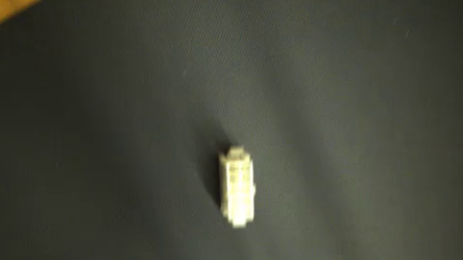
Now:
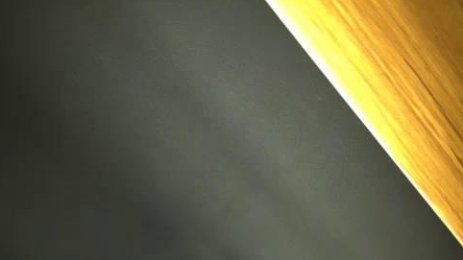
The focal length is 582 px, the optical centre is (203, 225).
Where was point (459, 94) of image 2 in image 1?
out of view
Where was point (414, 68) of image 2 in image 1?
out of view
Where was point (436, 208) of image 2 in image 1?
out of view
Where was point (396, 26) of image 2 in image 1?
out of view
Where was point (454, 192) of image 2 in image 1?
out of view
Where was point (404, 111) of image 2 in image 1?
out of view
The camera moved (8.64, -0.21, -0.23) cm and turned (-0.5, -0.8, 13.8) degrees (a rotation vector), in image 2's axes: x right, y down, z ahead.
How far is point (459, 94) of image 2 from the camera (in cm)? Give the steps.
In image 1: out of view, so can't triangulate
Estimated depth ≈ 30.3 cm
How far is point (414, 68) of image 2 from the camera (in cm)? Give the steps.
In image 1: out of view, so can't triangulate
Estimated depth ≈ 29.6 cm
